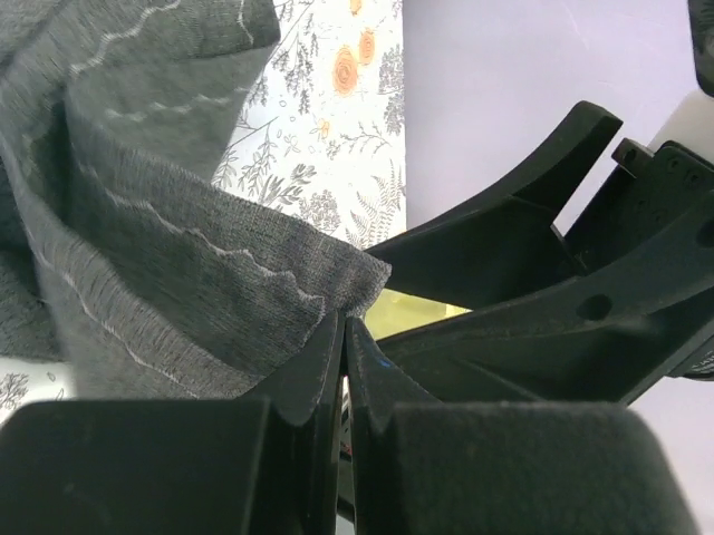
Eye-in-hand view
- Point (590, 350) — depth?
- 13.8 cm
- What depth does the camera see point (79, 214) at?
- 17.4 cm
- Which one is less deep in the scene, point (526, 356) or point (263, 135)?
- point (526, 356)
